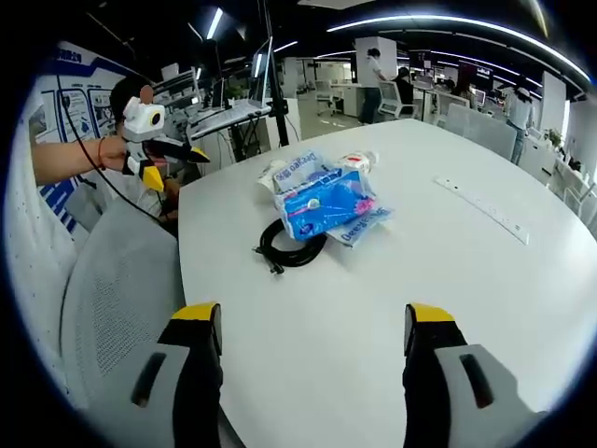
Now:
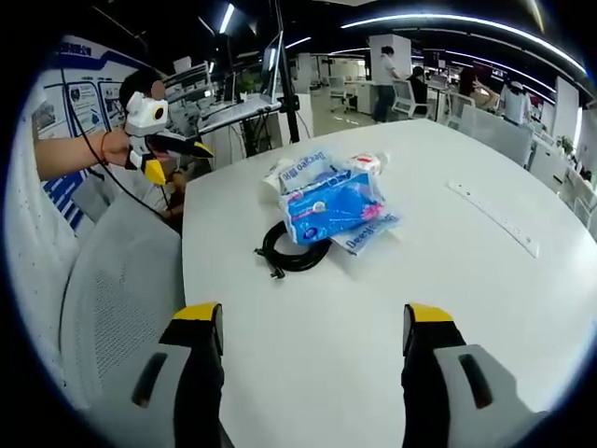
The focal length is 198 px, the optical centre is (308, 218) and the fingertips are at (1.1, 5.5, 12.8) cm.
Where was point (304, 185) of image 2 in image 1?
[297, 184]
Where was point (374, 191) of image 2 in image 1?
[365, 188]
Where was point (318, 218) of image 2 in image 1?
[313, 215]
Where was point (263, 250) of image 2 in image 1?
[261, 248]
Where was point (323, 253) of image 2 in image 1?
[319, 248]
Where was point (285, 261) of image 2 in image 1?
[283, 257]
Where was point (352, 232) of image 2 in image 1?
[346, 226]
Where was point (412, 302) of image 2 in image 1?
[413, 302]
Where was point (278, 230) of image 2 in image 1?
[275, 228]
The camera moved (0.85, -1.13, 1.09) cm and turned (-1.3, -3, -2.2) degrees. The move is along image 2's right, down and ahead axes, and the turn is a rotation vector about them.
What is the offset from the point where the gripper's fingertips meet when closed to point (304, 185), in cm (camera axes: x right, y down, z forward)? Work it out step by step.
Same point in image 1: (297, 184)
Lens distortion: small
Without the rotation = (297, 184) rotated by (1.3, 3, 2.2) degrees = (309, 179)
Shift in y = 179 - 185 = -6 px, too small to triangulate
Depth ~ 34.7 cm
Right of the camera = (x - centre x) * depth / focal length = (304 - 308) * 34.7 / 198 = -0.7 cm
Down from the camera = (y - centre y) * depth / focal length = (185 - 218) * 34.7 / 198 = -5.8 cm
Offset = (right, down, depth) - fingertips = (-0.7, -5.8, 34.7) - (1.1, 5.5, 12.8) = (-1.8, -11.3, 21.9) cm
Between the fingers? no
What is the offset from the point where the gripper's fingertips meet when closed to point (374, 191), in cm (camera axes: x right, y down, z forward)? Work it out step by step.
Same point in image 1: (365, 188)
Lens distortion: small
Without the rotation = (365, 188) rotated by (1.3, 3, 2.2) degrees = (378, 185)
Shift in y = 185 - 191 = -6 px, too small to triangulate
Depth ~ 27.9 cm
Right of the camera ~ 9.7 cm
Down from the camera ~ -3.9 cm
Offset = (right, down, depth) - fingertips = (9.7, -3.9, 27.9) - (1.1, 5.5, 12.8) = (8.6, -9.4, 15.1) cm
Between the fingers? no
